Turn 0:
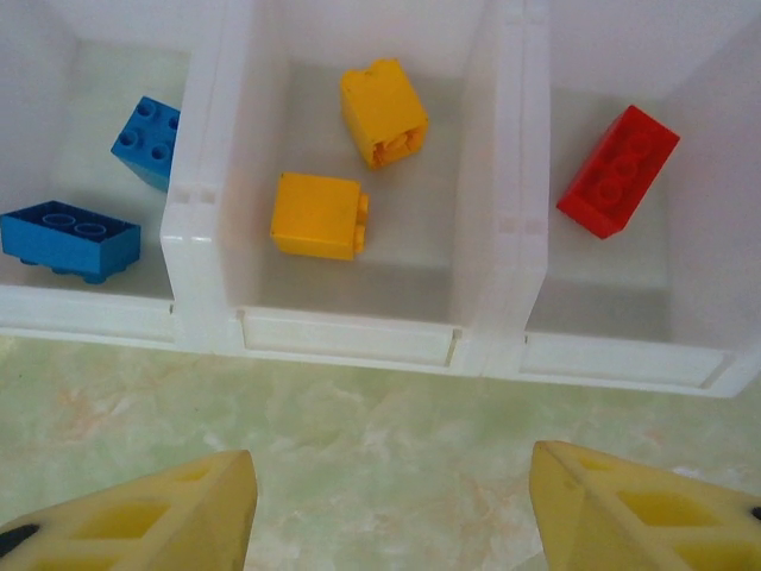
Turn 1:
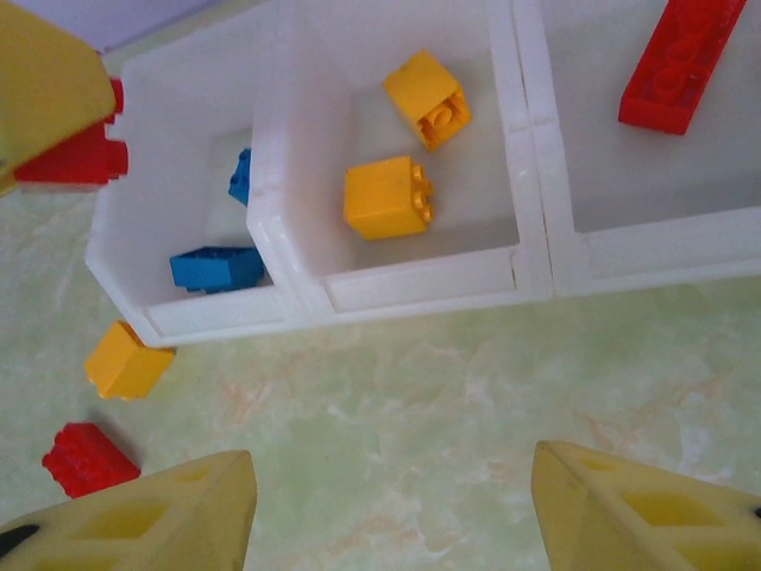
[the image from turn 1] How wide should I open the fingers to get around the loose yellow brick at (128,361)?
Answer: From the image, the width of the loose yellow brick at (128,361) is estimated at 4.3 cm.
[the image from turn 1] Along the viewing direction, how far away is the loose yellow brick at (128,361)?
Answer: The distance from the camera to the loose yellow brick at (128,361) is 28.9 cm.
